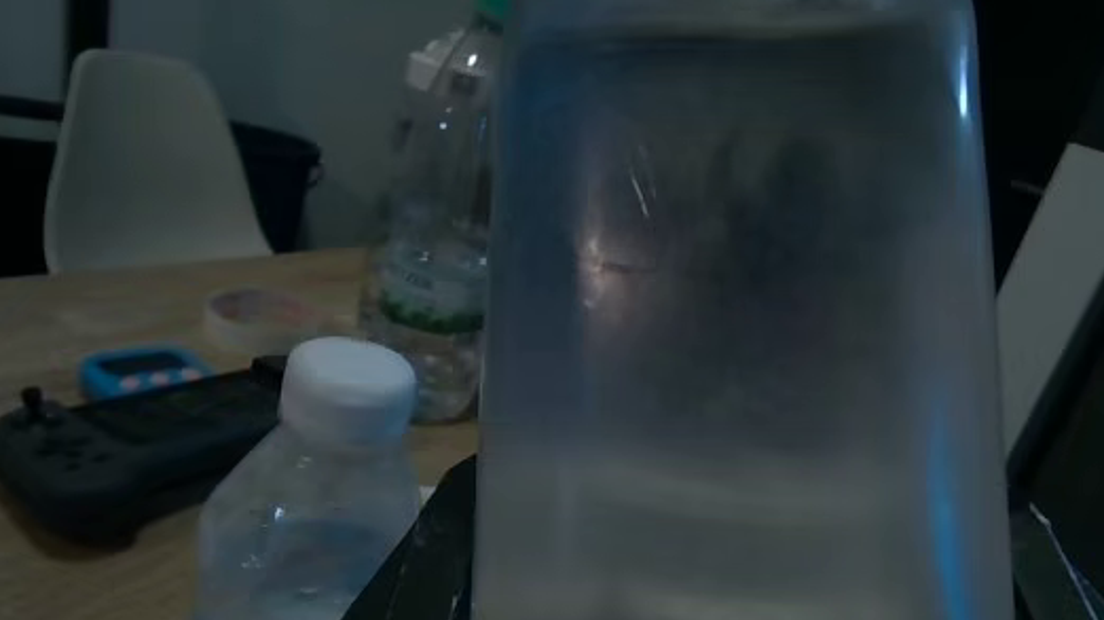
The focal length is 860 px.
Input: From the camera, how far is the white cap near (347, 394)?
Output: About 19.2 centimeters.
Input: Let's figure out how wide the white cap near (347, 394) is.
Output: Roughly 2.9 centimeters.
